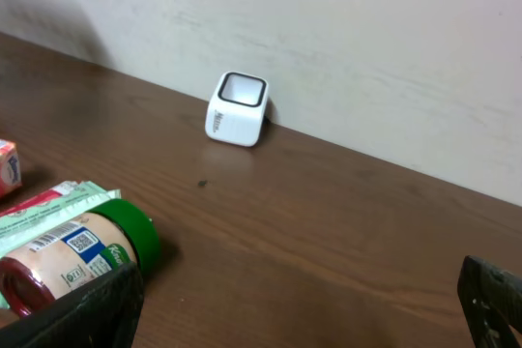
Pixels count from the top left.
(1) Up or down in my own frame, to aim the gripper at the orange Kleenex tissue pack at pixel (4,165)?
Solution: down
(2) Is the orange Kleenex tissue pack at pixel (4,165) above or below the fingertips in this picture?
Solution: Above
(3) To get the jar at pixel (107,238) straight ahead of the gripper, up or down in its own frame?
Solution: down
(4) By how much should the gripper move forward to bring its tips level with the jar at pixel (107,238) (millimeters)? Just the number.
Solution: 109
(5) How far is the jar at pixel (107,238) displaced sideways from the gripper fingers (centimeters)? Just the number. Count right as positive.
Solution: -13.4
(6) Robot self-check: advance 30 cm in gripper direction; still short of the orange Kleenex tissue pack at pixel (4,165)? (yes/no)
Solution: No
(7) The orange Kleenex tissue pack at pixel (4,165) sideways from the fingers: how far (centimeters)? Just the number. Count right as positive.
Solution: -27.3
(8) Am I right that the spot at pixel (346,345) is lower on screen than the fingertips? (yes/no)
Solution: Yes
